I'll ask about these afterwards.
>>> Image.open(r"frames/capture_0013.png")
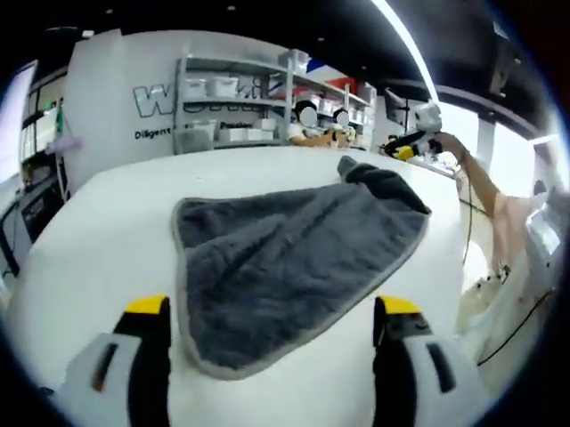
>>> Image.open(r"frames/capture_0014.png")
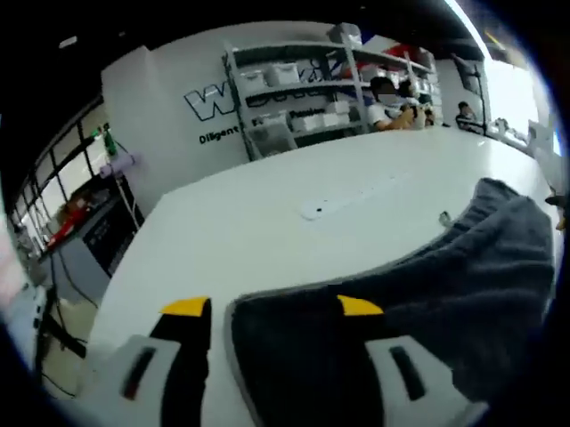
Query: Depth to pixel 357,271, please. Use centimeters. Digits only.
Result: 20.7
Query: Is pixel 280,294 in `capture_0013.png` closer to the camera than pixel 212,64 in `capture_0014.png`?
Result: yep
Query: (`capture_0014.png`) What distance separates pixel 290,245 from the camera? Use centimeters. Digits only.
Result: 28.1
